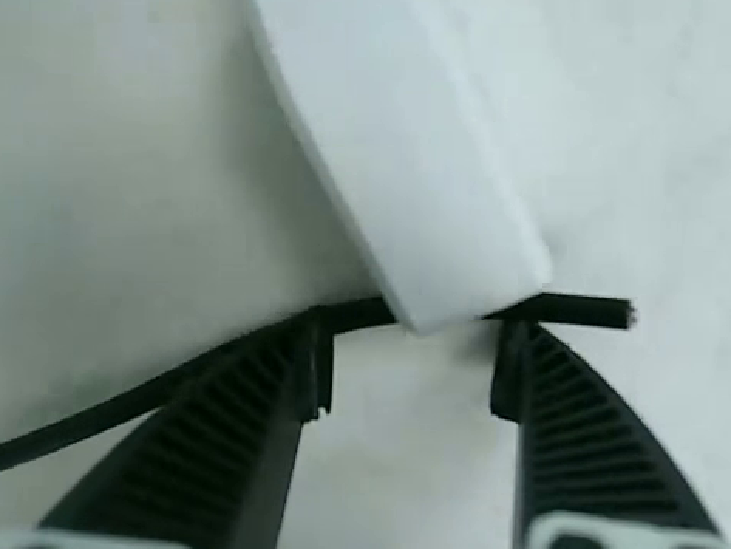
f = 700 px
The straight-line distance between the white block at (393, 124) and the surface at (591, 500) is 0.059 metres.
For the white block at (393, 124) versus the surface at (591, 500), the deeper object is the white block at (393, 124).
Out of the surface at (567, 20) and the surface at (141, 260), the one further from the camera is the surface at (141, 260).
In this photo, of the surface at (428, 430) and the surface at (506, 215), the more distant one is the surface at (428, 430).
